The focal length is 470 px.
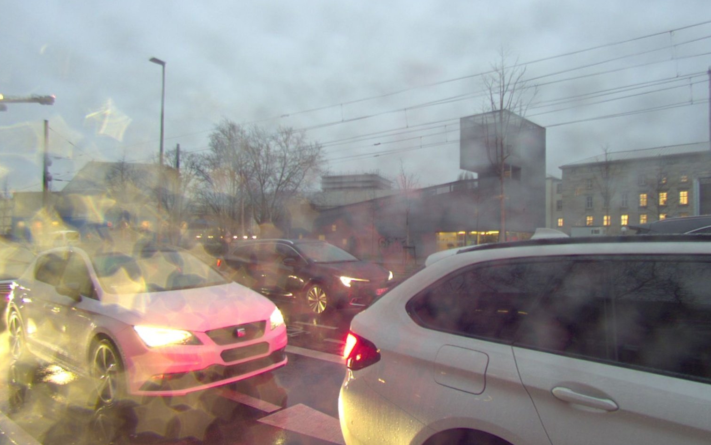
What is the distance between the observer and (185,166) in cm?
7483

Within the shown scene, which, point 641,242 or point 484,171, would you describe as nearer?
point 641,242

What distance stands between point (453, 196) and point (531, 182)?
7956 millimetres

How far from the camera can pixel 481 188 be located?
43459mm

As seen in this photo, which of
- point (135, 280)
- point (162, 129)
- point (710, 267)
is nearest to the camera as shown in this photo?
point (710, 267)

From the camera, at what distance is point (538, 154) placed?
4748 centimetres

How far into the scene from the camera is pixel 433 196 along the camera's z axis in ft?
155

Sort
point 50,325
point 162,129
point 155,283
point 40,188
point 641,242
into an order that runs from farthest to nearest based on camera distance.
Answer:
point 40,188, point 162,129, point 155,283, point 50,325, point 641,242

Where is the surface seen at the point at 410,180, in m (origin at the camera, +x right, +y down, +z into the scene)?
(3.12, -2.29, 26.07)

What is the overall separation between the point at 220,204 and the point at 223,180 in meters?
10.2

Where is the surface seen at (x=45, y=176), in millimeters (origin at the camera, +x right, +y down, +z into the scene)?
(-22204, -3180, 34277)

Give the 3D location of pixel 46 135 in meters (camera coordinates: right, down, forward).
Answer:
(-22.32, -6.13, 34.57)

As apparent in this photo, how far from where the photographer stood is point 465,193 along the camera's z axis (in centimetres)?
4466

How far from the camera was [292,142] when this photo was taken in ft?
263

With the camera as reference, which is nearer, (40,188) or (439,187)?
(40,188)

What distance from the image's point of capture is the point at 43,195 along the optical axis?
30.5m

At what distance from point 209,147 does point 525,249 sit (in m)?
67.5

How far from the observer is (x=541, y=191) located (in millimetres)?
47894

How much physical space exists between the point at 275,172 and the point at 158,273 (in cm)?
6893

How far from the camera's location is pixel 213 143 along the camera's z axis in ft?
216

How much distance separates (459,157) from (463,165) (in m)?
0.82

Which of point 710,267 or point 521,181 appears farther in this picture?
point 521,181

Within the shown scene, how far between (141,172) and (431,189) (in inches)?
1900
